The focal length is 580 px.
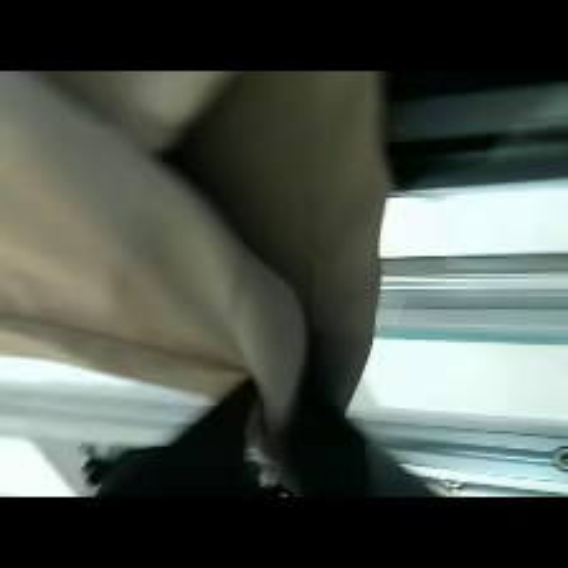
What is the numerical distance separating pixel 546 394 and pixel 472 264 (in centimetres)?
7.4

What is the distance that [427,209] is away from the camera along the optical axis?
0.634ft

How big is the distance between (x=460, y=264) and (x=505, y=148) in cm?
4.3

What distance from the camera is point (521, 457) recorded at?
270mm

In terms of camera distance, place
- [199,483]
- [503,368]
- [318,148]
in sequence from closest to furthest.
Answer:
[199,483], [318,148], [503,368]

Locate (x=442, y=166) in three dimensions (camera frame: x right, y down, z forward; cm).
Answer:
(6.1, -4.7, 18.3)

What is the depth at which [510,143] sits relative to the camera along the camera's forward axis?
17.3cm

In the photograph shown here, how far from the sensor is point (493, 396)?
24.5 cm

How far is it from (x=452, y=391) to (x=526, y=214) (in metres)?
0.092

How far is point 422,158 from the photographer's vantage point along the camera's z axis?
18.4 centimetres

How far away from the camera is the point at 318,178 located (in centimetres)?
15.3

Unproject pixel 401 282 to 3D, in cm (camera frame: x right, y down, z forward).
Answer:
(5.7, -1.2, 21.5)

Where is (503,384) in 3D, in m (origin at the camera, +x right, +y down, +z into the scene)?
(0.104, 0.028, 0.238)

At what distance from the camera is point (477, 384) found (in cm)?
24.2

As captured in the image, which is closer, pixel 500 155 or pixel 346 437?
pixel 346 437

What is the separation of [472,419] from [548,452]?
0.123 feet

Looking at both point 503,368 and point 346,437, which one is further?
point 503,368

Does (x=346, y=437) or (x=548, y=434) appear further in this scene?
(x=548, y=434)

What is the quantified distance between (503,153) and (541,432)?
0.136 m

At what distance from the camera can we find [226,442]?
0.396 ft

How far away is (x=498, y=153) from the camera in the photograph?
176 millimetres

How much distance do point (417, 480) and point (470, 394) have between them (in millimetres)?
154

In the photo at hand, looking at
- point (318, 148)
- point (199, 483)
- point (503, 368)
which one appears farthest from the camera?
point (503, 368)
